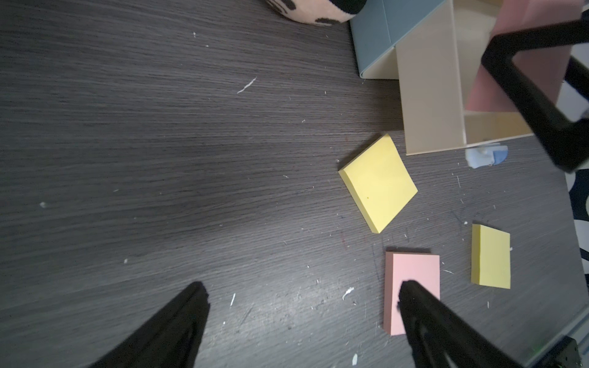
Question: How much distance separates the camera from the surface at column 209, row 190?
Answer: 16.8 centimeters

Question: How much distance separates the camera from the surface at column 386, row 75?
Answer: 25.1 centimeters

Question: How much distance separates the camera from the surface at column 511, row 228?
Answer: 34.6 centimeters

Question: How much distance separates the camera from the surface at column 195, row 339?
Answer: 9.0 centimeters

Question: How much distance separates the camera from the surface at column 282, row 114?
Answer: 20.1 centimeters

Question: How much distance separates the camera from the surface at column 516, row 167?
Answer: 37.6 centimeters

